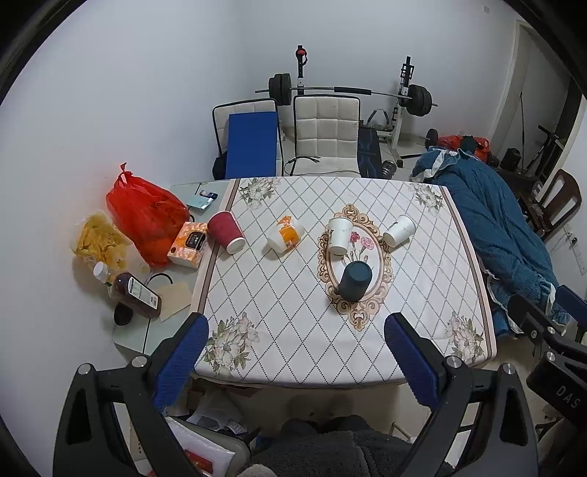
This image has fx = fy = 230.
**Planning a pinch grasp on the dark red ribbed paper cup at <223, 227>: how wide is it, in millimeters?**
~76 millimeters

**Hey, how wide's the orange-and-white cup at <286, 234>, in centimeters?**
~10.2 centimeters

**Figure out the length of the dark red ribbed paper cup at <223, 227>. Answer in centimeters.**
~12.9 centimeters

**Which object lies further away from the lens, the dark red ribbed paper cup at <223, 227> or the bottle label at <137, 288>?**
the dark red ribbed paper cup

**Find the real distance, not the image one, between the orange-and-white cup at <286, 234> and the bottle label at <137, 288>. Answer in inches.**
~16.5 inches

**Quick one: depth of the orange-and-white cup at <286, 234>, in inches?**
~23.4 inches

